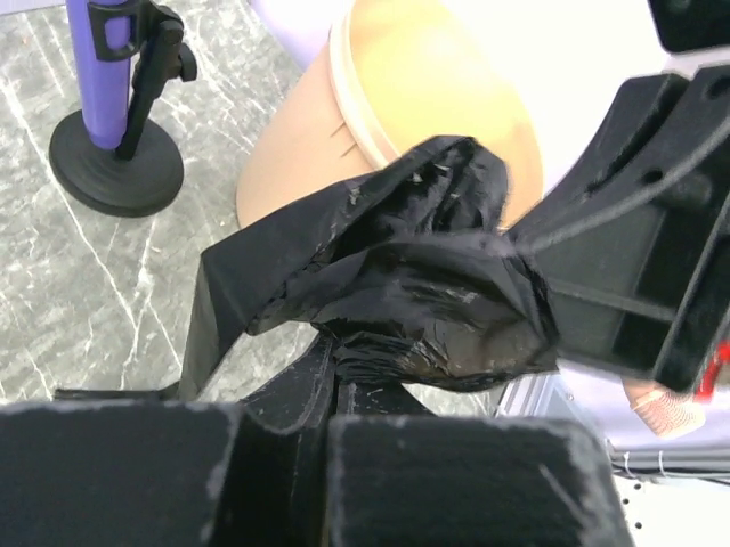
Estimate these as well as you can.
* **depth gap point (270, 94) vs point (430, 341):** 18 in.
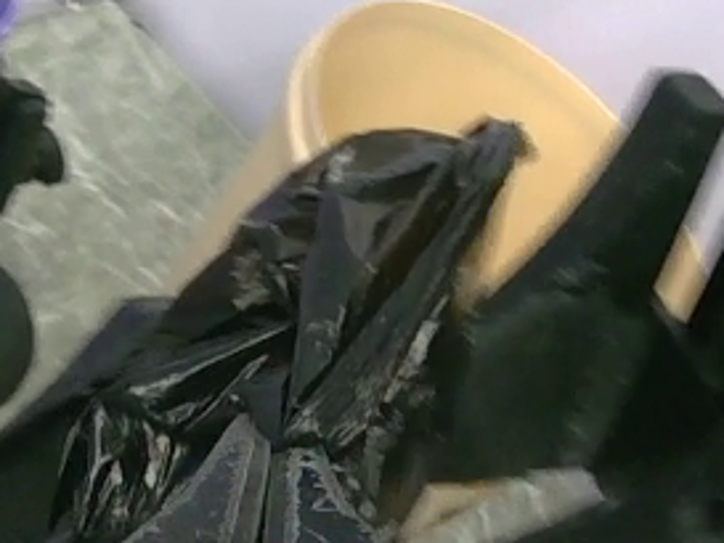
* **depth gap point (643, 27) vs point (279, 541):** 22 in.
